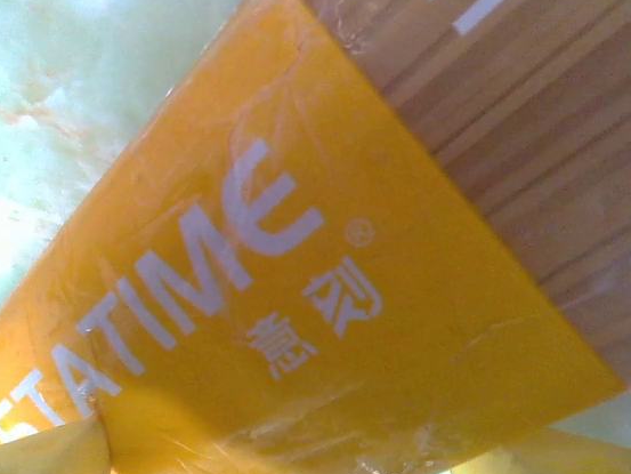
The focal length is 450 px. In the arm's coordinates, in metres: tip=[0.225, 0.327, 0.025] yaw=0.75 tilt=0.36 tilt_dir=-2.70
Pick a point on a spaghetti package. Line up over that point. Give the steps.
Spaghetti package: pixel (294, 328)
Going straight down, the gripper lands at: (277, 435)
Error right in the picture ≈ 0.007 m
Error up in the picture ≈ 0.032 m
Picture right, in the arm's axes = (cos(yaw), sin(yaw)) = (cos(0.75), sin(0.75)) = (0.732, 0.682)
Picture up, in the arm's axes = (-sin(yaw), cos(yaw)) = (-0.682, 0.732)
Move = error right × picture right + error up × picture up = 0.007 × (0.732, 0.682) + 0.032 × (-0.682, 0.732) = (-0.017, 0.028) m
Target = tip + move = (0.225, 0.327) + (-0.017, 0.028) = (0.208, 0.355) m
Length of the move = √((-0.017)² + 0.028²) = 0.033 m
Lined up before moving (within 0.02 m)? 0.033 ≥ 0.02, so no
